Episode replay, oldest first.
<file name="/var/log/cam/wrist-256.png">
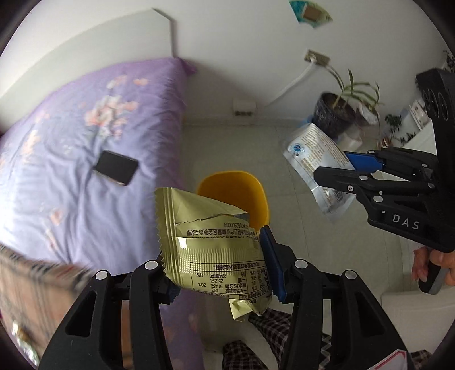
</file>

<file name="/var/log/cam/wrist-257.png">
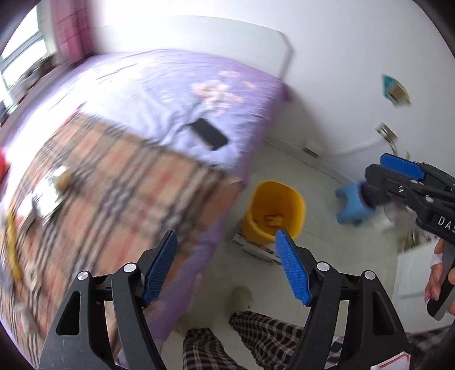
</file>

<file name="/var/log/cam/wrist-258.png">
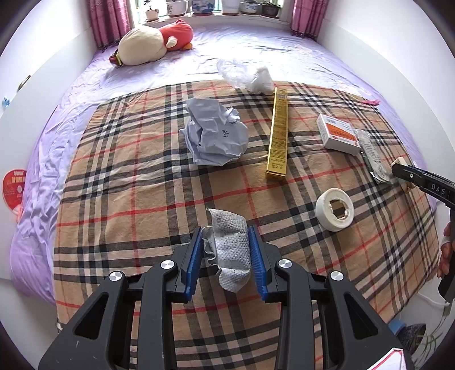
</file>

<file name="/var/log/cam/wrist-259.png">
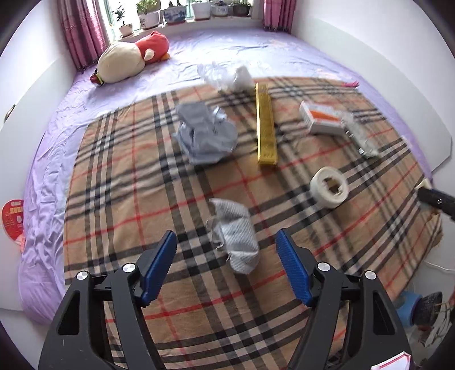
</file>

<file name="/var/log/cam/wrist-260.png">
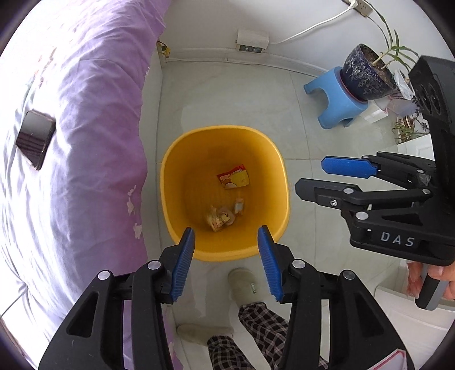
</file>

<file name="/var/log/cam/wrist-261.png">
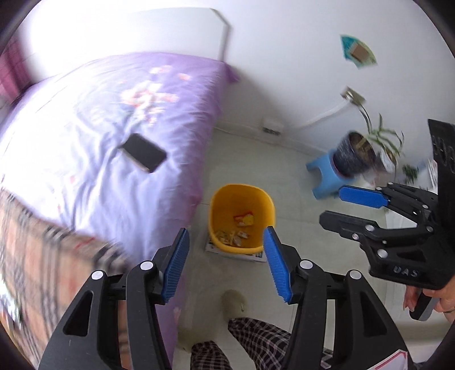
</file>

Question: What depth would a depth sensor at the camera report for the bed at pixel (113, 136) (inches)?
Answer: 18.6 inches

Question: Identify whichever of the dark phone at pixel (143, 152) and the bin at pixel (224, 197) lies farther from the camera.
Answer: the bin

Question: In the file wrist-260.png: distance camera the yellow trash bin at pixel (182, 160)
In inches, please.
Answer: 13.2 inches

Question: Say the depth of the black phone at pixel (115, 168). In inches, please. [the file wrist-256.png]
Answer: 16.2 inches

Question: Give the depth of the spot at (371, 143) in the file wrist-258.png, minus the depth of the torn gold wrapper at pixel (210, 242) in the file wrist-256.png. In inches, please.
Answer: 4.4 inches

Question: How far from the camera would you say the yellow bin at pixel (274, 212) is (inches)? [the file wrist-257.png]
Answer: 31.1 inches

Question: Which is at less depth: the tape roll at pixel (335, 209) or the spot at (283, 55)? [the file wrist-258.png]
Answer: the tape roll at pixel (335, 209)

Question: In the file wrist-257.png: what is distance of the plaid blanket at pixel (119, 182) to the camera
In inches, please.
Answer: 7.3 inches

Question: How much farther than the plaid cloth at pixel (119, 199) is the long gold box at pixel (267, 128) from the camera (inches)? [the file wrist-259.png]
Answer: 1.0 inches

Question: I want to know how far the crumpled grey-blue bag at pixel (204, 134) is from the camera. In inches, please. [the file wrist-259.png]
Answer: 5.7 inches

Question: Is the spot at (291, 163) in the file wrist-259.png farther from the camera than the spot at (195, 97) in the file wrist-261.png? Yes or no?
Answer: no

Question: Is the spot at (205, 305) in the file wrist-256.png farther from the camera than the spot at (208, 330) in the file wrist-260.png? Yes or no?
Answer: yes

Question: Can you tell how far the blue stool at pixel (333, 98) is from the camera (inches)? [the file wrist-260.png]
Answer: 24.1 inches

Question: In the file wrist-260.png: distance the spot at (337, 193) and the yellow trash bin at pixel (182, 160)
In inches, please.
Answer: 11.4 inches

